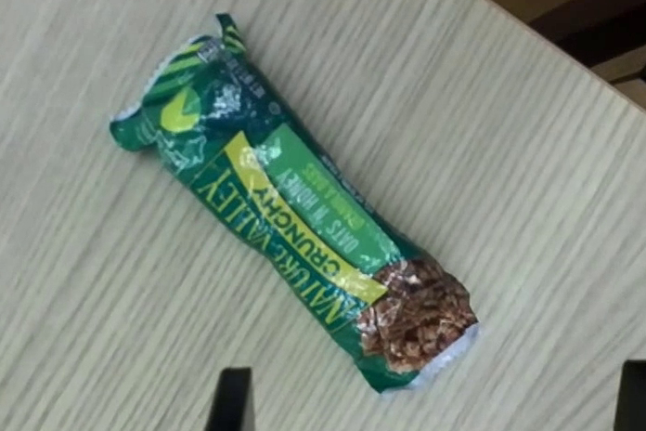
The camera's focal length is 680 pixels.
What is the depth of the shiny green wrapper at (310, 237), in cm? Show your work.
Physical size ≈ 13.3 cm
Endpoints: (160, 65), (432, 377)
Apparent size = √((432 - 160)² + (377 - 65)²) = 414 px
Distance = focal length · physical size / apparent size = 680 · 13.3 / 414 = 21.8 cm
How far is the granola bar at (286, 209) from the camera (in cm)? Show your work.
Physical size ≈ 13.2 cm
Endpoints: (162, 66), (431, 376)
Apparent size = √((431 - 162)² + (376 - 66)²) = 410 px
Distance = focal length · physical size / apparent size = 680 · 13.2 / 410 = 21.9 cm
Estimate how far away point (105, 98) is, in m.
0.220
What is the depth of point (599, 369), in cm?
25.4
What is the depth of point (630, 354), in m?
0.254
